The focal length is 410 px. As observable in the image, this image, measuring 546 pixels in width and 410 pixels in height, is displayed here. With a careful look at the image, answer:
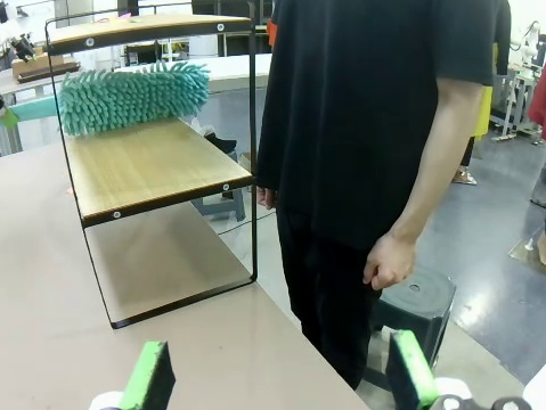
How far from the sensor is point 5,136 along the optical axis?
204.4 centimetres

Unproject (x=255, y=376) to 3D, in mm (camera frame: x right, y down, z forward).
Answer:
(-18, 187, 421)

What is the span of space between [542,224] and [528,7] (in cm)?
356.7

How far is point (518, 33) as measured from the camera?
4.032 metres

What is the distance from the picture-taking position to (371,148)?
60.5cm

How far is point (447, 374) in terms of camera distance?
1336mm

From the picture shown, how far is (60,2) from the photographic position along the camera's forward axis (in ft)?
17.853

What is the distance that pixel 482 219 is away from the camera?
2.363 m

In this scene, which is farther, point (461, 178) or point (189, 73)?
point (461, 178)

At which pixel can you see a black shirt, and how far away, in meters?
[377,93], 0.566 meters

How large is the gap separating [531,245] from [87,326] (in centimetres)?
235.3

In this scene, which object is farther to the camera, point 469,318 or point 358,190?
point 469,318

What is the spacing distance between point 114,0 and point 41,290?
7121 mm

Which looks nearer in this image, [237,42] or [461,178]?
[461,178]

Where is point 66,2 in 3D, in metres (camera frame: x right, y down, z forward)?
(-3.240, -3.274, 5.413)

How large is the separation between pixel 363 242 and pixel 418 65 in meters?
0.302

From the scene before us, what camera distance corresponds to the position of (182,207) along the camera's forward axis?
2.460ft

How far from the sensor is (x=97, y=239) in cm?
64.8
